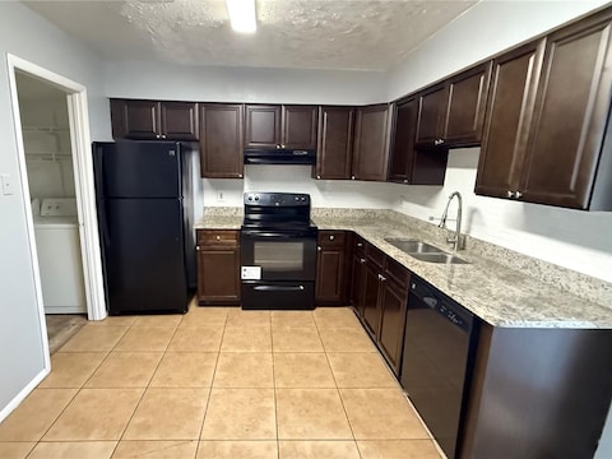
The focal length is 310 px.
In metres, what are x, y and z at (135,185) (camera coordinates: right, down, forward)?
(-1.61, -0.41, 2.78)

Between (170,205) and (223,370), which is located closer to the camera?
(223,370)

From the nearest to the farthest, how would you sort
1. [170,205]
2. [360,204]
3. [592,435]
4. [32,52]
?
[592,435], [32,52], [170,205], [360,204]

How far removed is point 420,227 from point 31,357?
11.0 feet

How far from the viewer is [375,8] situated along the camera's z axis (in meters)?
2.12

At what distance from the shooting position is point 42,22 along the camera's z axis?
203 cm

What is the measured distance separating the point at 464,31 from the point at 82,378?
3.64 meters

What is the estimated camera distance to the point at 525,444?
1.58 metres

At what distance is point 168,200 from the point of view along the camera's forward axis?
286cm

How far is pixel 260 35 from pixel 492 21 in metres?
1.59

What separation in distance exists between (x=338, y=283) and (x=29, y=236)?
8.92 ft

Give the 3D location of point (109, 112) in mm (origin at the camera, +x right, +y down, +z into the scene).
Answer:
(-2074, -1223, 3076)

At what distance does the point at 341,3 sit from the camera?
2038 millimetres

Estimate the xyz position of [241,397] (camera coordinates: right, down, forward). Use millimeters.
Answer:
(-446, 1129, 2078)

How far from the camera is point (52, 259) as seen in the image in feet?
9.14

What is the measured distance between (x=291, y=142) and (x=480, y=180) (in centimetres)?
196

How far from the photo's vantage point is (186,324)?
2.95 metres

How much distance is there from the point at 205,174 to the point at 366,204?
6.34 ft

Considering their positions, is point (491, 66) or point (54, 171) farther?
point (54, 171)

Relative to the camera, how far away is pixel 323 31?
2.45 m

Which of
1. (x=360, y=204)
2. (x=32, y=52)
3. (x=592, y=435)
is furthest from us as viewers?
(x=360, y=204)

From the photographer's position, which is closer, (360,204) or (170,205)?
(170,205)

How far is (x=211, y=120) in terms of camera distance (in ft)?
10.6
